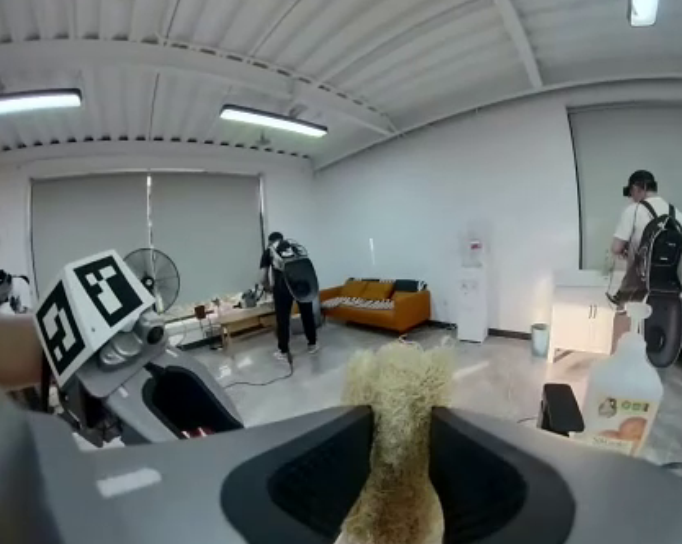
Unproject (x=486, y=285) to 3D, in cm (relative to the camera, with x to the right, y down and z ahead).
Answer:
(153.1, 12.9, 229.9)

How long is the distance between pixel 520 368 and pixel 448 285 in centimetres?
132.2

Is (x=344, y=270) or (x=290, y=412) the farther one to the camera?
(x=344, y=270)

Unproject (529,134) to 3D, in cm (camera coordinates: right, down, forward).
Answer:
(178.1, -143.7, 182.1)

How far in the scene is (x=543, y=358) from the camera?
168.8 cm

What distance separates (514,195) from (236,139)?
363.7 cm

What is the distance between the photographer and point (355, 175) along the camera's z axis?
3661mm

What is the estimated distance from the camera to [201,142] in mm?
3230

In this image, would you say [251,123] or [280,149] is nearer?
[251,123]

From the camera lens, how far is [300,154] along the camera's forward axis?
161.81 inches

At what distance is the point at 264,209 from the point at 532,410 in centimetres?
420.8

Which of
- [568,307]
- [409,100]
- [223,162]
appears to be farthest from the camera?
[223,162]

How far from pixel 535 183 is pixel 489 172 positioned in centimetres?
50.4

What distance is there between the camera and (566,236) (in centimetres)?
170.3

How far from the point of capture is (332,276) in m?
4.372

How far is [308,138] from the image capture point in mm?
3472

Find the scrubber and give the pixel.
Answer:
(396, 445)

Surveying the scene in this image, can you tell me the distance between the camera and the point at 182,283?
134.95 inches
